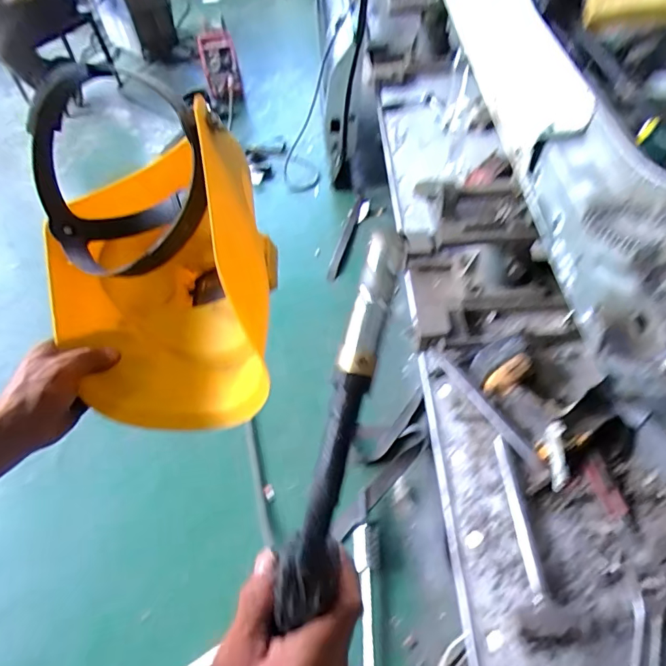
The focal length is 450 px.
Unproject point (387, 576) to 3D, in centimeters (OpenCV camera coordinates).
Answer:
(15.1, 67.4, 125.2)

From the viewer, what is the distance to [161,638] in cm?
125.3

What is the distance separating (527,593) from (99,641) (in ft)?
3.779

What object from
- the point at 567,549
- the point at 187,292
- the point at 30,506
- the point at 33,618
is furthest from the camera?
the point at 30,506

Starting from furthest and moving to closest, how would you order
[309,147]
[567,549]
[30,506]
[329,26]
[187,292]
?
[309,147]
[329,26]
[30,506]
[567,549]
[187,292]

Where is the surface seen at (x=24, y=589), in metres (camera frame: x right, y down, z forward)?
(-0.898, 0.746, 1.317)

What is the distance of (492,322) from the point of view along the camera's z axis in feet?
3.489

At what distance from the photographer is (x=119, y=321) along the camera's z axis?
0.512 m

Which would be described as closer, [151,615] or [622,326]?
[622,326]

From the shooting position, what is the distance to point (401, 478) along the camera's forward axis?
4.526 feet

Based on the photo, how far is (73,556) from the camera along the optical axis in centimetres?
137.3

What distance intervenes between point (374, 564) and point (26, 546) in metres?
1.062

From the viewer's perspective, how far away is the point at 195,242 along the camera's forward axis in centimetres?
54.9

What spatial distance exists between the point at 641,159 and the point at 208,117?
539 millimetres

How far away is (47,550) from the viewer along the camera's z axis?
1380mm

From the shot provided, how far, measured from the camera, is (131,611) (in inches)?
50.73

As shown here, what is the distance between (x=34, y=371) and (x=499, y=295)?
925 millimetres

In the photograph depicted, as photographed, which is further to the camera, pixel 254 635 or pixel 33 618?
pixel 33 618

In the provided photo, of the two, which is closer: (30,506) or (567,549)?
(567,549)

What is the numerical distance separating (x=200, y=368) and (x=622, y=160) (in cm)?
61.8

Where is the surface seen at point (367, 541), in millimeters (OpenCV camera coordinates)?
(95, 580, 1257)

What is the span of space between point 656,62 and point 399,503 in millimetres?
1209

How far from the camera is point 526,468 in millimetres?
857
